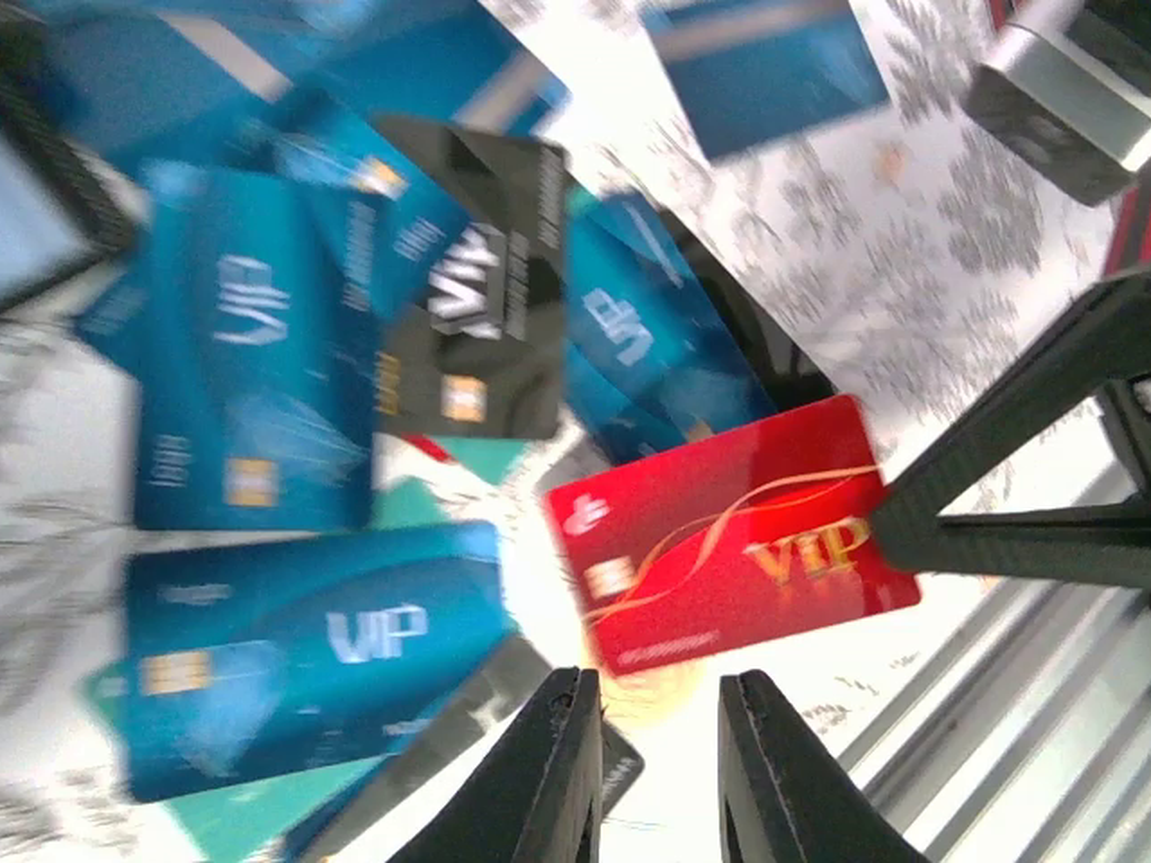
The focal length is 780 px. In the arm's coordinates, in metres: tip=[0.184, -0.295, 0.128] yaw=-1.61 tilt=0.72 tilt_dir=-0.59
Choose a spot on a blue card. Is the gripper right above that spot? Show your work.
Blue card: at (310, 642)
Where the gripper would land: (480, 630)
Gap right in the picture ≈ -0.041 m
Gap up in the picture ≈ -0.001 m
Picture right, in the arm's axes = (cos(yaw), sin(yaw)) = (cos(-1.61), sin(-1.61)) = (-0.039, -0.999)
Picture up, in the arm's axes = (-sin(yaw), cos(yaw)) = (0.999, -0.039)
Move = gap right · picture right + gap up · picture up = -0.041 · (-0.039, -0.999) + (-0.001) · (0.999, -0.039) = (0.001, 0.041) m
Target = tip + move = (0.184, -0.295) + (0.001, 0.041) = (0.185, -0.254) m
Distance to move = √(0.001² + 0.041²) = 0.041 m
Lined up (within 0.02 m)? 0.041 ≥ 0.02, so no
